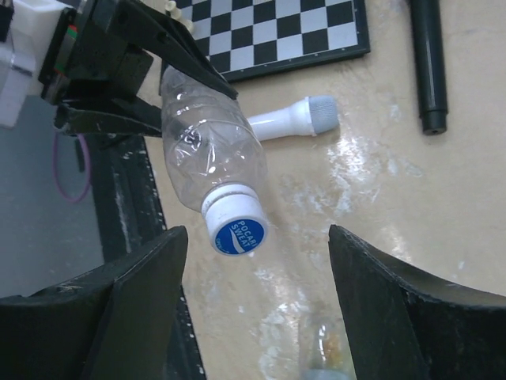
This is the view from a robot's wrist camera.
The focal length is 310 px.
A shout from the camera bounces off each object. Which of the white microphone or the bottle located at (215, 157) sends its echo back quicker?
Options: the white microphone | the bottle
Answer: the bottle
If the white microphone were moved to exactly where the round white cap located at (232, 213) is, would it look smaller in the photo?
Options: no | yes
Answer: no
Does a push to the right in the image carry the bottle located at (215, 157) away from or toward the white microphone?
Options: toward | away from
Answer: toward
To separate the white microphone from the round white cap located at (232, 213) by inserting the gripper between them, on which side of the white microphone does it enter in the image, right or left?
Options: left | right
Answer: left
